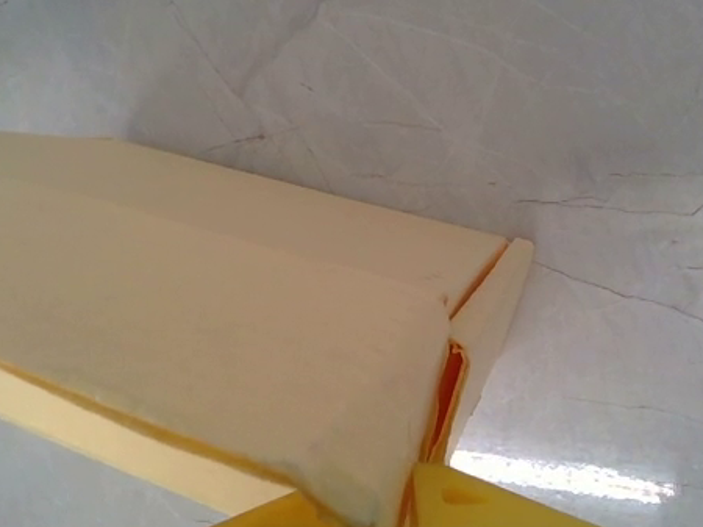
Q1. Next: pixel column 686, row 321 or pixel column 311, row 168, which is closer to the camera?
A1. pixel column 686, row 321

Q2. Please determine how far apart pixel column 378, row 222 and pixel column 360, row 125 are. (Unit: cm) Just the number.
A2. 3.3

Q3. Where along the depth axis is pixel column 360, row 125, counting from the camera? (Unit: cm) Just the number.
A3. 19.7

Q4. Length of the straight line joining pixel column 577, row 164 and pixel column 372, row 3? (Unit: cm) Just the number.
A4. 8.0

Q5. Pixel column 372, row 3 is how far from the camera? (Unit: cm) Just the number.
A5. 19.1

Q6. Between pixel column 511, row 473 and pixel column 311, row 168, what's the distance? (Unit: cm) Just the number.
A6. 11.9

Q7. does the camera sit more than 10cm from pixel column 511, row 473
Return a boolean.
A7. True

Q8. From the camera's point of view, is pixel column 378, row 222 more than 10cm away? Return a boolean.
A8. True

